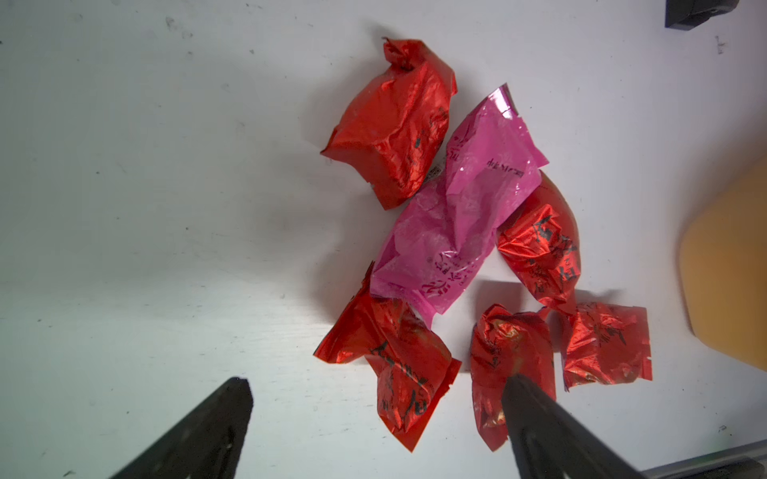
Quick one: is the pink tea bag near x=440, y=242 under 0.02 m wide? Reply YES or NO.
NO

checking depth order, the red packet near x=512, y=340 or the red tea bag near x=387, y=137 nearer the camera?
The red tea bag

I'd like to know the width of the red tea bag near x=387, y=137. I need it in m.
0.053 m

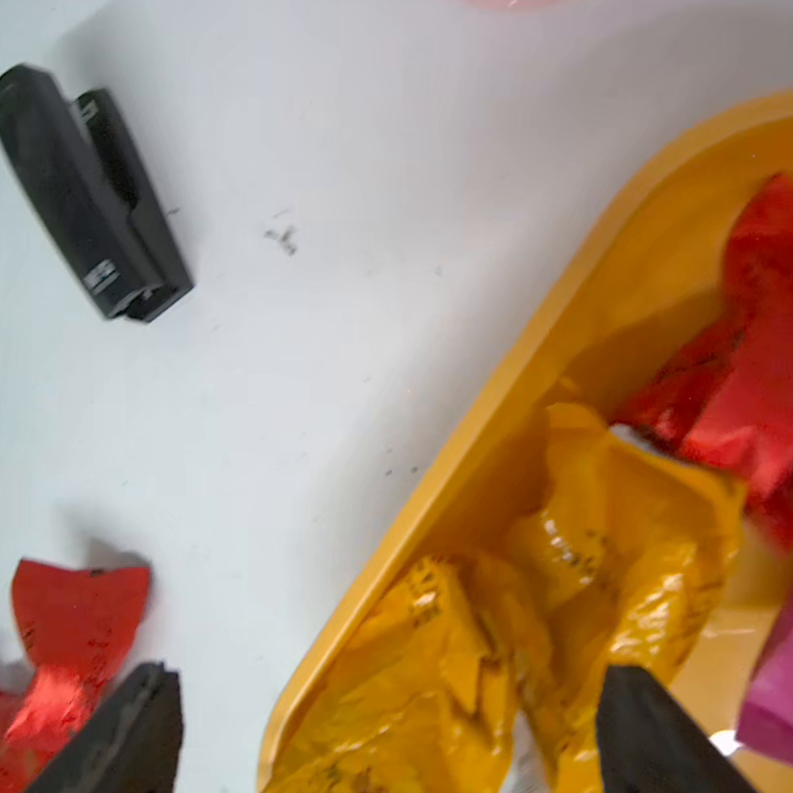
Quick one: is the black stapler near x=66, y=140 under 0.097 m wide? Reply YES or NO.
YES

